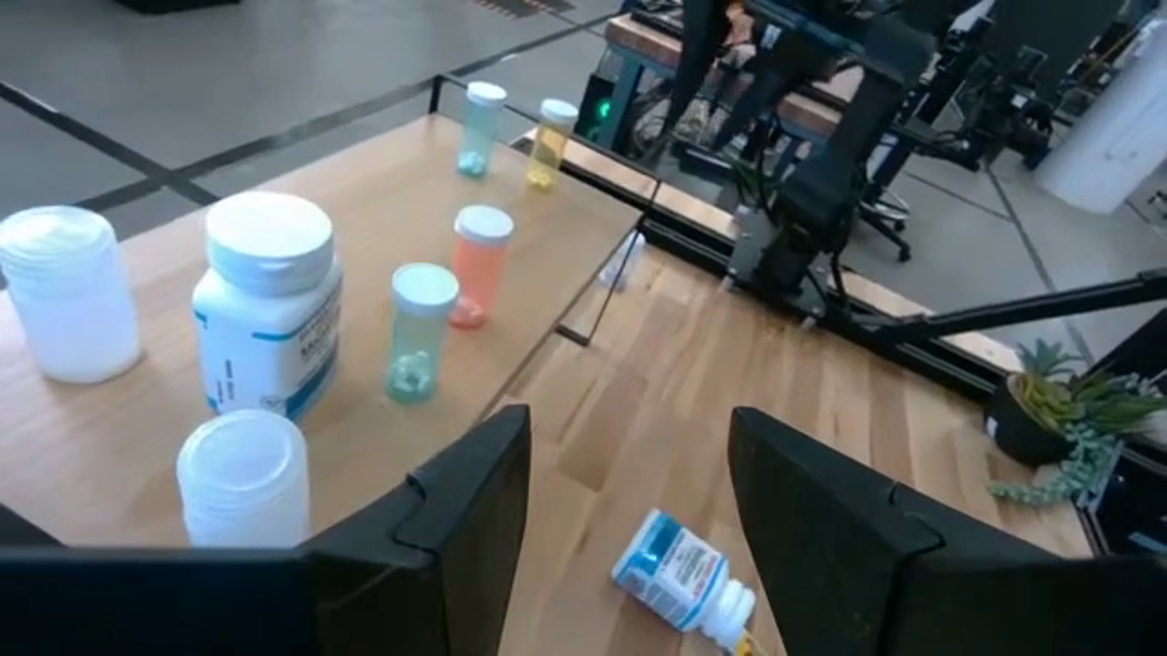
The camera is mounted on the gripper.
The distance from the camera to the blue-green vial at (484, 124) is 16 inches.
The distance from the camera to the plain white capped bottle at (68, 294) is 8 inches.
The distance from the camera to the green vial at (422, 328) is 9 inches.
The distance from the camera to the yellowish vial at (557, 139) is 17 inches.
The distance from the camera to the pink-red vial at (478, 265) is 11 inches.
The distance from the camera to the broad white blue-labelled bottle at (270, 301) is 8 inches.
